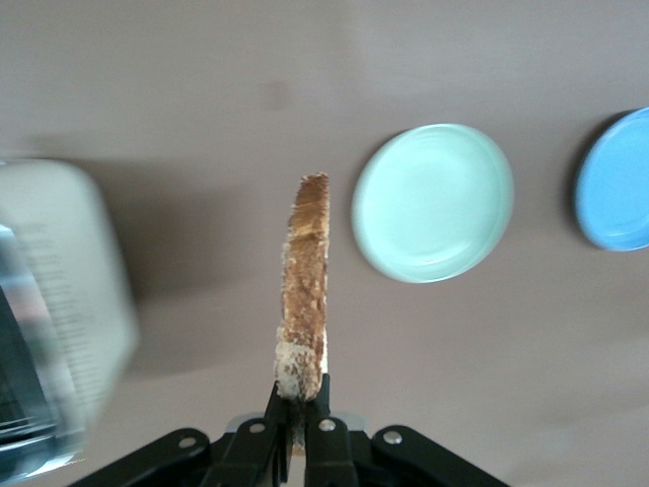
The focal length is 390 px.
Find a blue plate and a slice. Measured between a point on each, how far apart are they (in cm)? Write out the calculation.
Blue plate: pixel (611, 192), depth ≈ 54.1 cm
Slice: pixel (300, 352), depth ≈ 12.9 cm
Gap in the image plane ≈ 41.9 cm
Depth gap = 54.1 − 12.9 = 41.2 cm
Total distance = √(gap in the image plane² + depth gap²) = √(41.9² + 41.2²) = 58.8 cm
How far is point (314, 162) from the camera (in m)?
0.47
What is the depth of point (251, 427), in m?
0.12
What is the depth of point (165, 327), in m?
0.49
